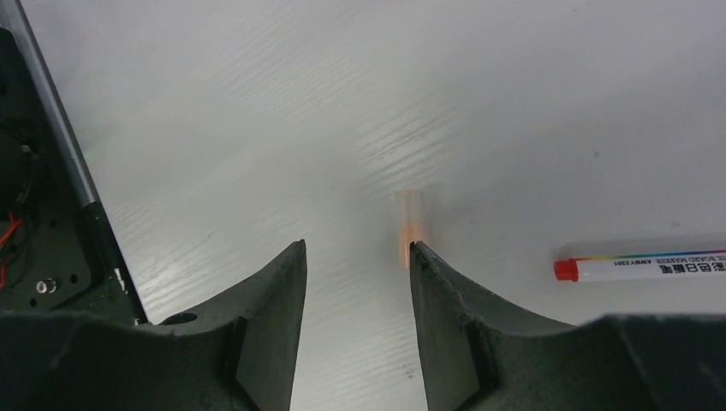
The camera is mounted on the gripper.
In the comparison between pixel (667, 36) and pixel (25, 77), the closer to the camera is pixel (667, 36).
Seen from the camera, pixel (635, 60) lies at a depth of 16 cm.
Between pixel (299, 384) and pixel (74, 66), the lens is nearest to pixel (299, 384).
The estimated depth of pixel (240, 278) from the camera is 22 cm.
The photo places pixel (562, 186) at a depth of 17 cm.
